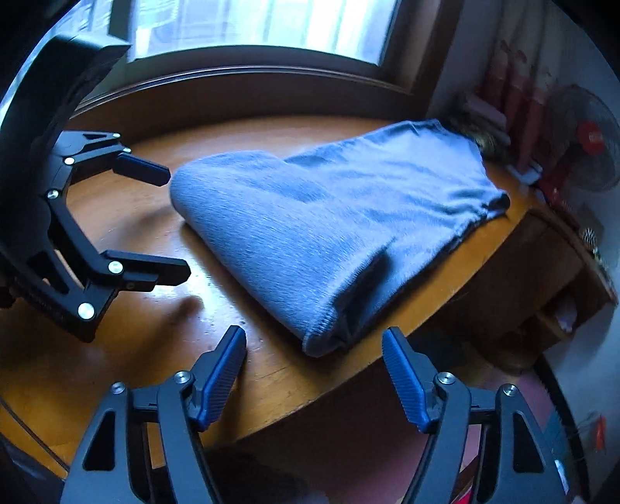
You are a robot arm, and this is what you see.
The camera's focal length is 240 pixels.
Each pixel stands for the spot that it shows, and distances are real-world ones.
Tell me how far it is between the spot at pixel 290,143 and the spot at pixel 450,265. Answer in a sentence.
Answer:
I get 0.267 m.
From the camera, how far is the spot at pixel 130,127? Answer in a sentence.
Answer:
The spot at pixel 130,127 sits about 0.250 m away.
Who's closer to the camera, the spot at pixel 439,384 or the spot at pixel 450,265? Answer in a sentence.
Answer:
It's the spot at pixel 439,384.
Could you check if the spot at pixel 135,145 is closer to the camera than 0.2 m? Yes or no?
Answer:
No
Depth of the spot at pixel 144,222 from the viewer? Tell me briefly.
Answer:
Estimated at 0.178 m.
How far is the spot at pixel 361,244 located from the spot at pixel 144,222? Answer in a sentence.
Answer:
I'd say 0.189 m.
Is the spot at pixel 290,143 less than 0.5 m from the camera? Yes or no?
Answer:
Yes
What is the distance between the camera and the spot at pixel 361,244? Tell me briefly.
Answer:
Roughly 0.124 m.
